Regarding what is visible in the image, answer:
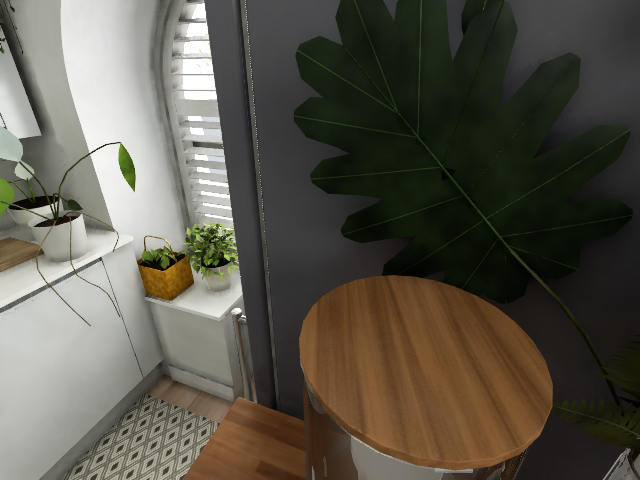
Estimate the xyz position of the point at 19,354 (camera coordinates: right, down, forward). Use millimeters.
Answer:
(-1047, 399, 1135)

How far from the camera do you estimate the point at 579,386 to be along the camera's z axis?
0.455 meters

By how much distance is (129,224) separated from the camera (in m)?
1.564

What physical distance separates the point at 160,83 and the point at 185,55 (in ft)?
0.620

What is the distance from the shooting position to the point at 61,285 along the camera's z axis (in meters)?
1.230

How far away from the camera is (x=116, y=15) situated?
1.263 metres

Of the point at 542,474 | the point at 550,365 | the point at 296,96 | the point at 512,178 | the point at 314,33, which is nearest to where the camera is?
the point at 512,178

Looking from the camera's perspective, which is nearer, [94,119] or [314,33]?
[314,33]

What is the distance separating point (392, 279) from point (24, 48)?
1.651 meters

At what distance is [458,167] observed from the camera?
32.5cm

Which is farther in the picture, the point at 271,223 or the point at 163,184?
the point at 163,184

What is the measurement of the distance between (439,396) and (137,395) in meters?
1.970

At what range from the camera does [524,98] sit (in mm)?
290

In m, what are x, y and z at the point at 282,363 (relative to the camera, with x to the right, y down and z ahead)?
(-0.077, 0.252, 0.665)

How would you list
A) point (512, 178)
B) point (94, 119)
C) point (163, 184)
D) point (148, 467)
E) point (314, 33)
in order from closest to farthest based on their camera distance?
1. point (512, 178)
2. point (314, 33)
3. point (94, 119)
4. point (148, 467)
5. point (163, 184)

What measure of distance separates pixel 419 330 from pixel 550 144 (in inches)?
9.73

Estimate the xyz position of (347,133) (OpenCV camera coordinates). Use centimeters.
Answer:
(2.8, -10.8, 33.0)

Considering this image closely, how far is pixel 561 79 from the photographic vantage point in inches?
11.03

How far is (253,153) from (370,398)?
1.256ft

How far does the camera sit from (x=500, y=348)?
275 millimetres

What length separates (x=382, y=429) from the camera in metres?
0.212

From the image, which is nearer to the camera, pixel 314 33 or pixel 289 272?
pixel 314 33

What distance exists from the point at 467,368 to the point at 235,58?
0.446m
